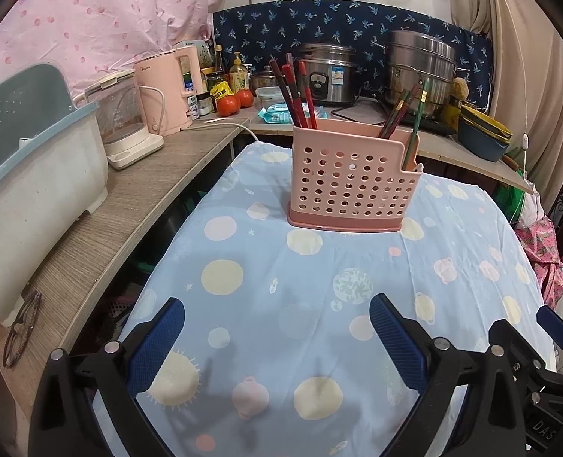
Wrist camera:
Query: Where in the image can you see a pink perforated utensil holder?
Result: [351, 178]
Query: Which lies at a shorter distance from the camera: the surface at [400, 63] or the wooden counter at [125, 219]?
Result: the wooden counter at [125, 219]
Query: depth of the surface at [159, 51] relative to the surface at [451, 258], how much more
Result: 0.30 m
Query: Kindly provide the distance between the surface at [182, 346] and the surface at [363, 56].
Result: 1.23 m
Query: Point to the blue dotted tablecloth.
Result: [312, 286]
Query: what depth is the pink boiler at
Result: 0.48 m
